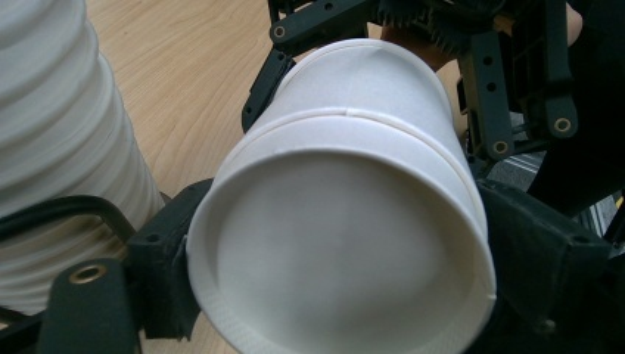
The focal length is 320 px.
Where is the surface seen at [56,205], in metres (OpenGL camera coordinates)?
(-0.080, -0.009, -0.099)

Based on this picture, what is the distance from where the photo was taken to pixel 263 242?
2.77 inches

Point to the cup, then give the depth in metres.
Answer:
(347, 227), 0.066 metres

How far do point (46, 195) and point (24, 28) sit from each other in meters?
0.050

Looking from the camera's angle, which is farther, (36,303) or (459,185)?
(36,303)

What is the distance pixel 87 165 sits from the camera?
0.106 m

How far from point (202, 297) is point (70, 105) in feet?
0.224

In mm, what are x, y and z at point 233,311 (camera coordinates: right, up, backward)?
(-20, -33, -79)

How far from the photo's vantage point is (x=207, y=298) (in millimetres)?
76

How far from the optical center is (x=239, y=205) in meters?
0.068

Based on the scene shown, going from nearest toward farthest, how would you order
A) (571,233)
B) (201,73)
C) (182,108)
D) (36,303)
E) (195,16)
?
(571,233) → (36,303) → (182,108) → (201,73) → (195,16)

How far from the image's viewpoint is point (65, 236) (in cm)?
11.4

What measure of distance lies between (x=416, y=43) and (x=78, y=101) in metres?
0.136

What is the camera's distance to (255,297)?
7.7 cm

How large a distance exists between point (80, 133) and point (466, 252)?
0.371ft

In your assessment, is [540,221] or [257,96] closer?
[540,221]

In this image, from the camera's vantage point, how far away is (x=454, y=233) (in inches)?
2.56

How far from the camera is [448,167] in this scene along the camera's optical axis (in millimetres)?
65
